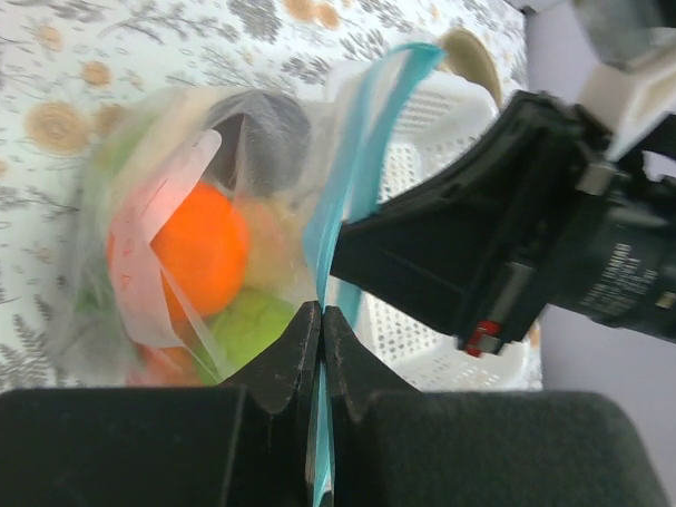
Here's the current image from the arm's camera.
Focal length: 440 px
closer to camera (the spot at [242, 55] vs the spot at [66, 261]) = the spot at [66, 261]
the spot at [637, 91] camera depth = 14.3cm
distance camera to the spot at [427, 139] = 55.9cm
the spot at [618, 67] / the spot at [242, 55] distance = 35.3cm
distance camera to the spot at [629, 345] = 70.9cm
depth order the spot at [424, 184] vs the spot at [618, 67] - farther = the spot at [424, 184]
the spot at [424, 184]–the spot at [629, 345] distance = 69.2cm
